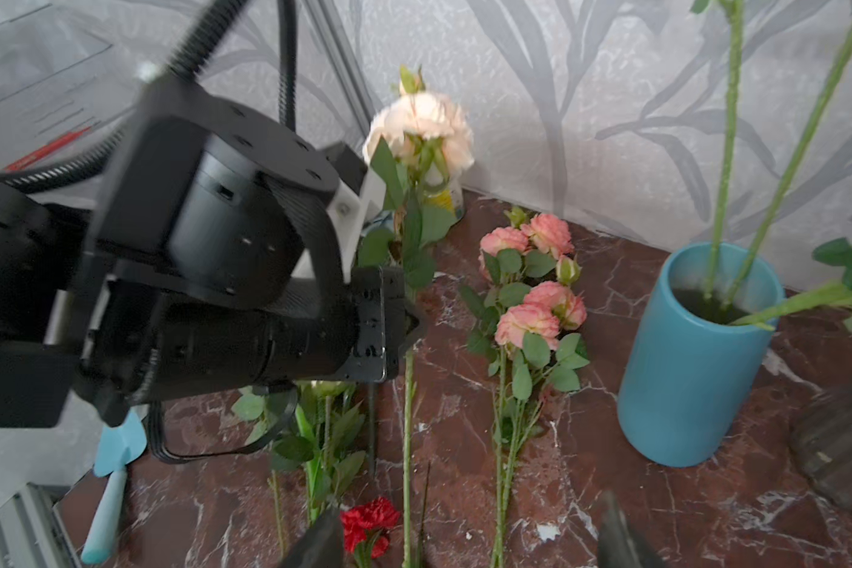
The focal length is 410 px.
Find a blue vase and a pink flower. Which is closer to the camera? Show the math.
Blue vase: pixel (696, 360), depth: about 27.2 cm
Pink flower: pixel (531, 317), depth: about 46.6 cm
Compare the depths: 27.2 < 46.6
Closer to the camera: blue vase
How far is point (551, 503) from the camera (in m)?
0.411
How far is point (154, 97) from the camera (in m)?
0.137
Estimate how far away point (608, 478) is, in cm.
41.3
